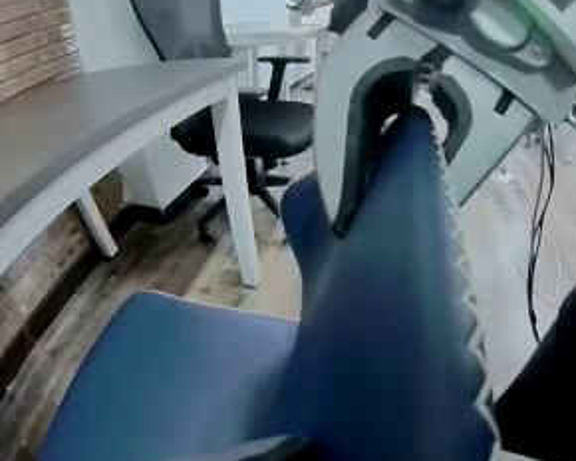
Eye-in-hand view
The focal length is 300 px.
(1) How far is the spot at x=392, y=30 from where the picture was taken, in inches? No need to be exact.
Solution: around 5 in
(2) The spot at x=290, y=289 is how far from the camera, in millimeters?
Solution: around 1092 mm
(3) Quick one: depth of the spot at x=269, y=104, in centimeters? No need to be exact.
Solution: around 138 cm
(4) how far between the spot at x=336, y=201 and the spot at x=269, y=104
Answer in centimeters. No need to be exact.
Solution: around 136 cm
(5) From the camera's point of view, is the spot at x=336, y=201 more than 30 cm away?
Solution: no
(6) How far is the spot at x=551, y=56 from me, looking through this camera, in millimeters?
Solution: around 94 mm
